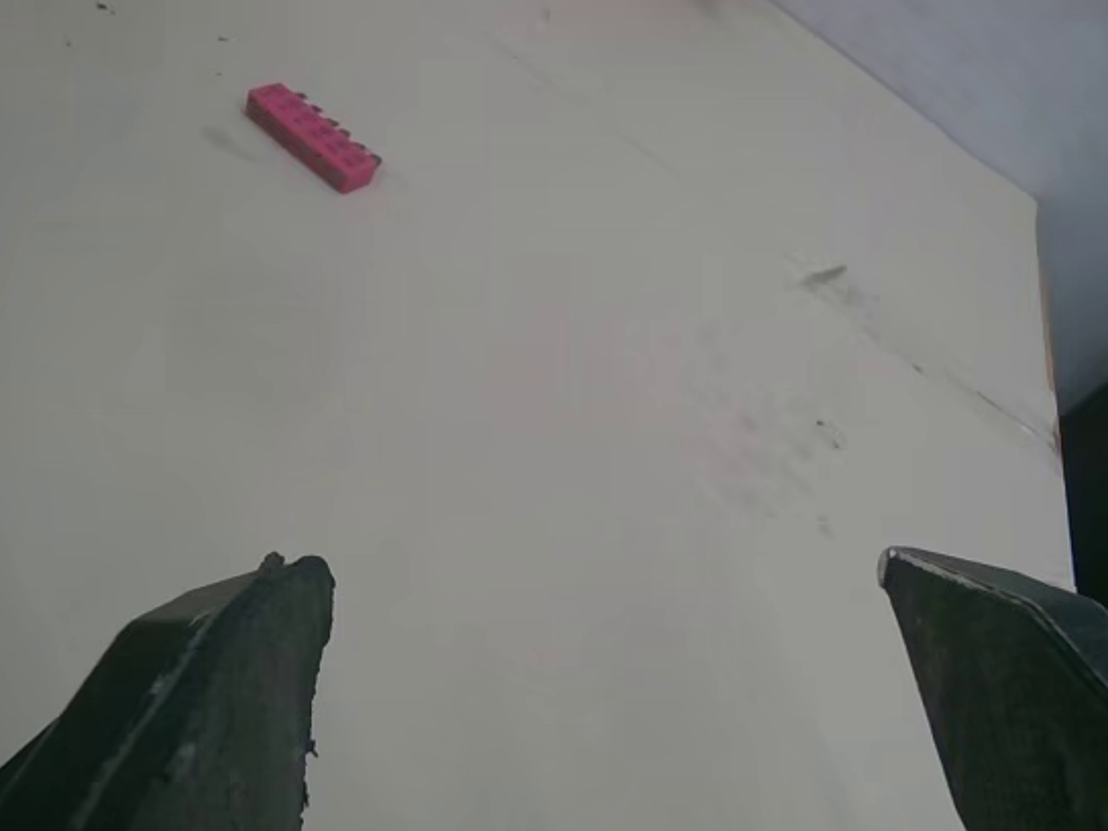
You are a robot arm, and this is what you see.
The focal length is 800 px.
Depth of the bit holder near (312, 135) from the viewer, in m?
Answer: roughly 0.262 m
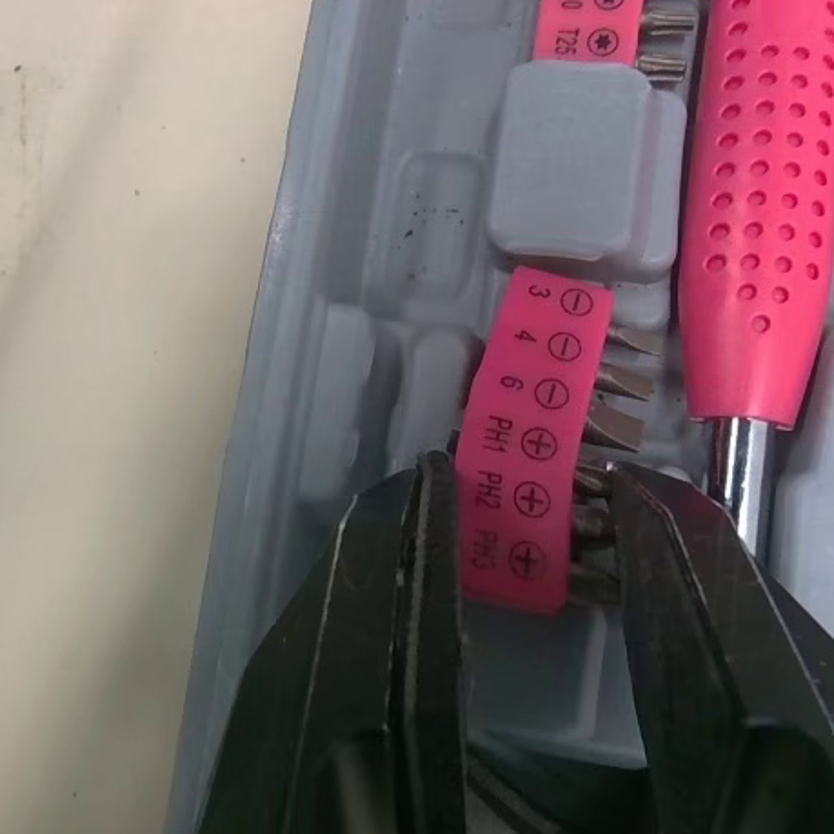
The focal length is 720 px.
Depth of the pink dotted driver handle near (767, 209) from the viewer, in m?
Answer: roughly 0.097 m
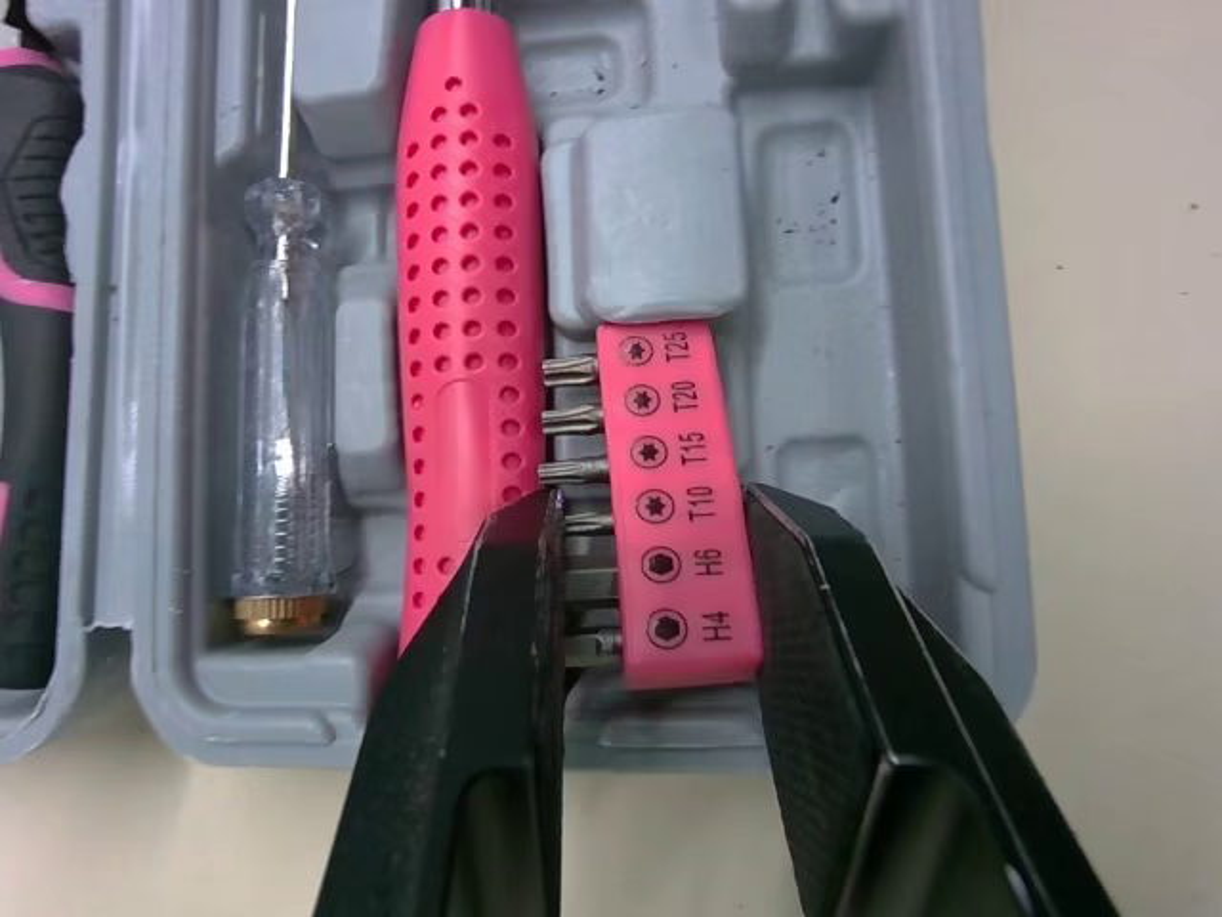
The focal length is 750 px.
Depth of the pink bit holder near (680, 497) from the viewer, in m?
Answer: roughly 0.096 m
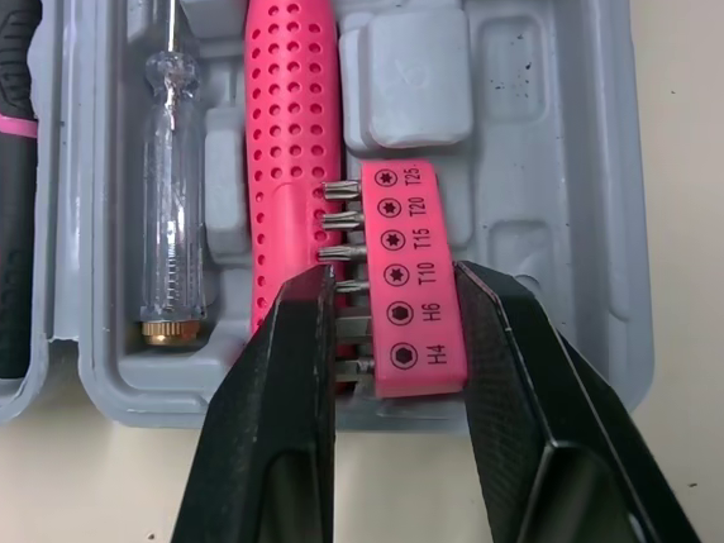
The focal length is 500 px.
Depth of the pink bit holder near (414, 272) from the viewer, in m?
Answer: roughly 0.097 m
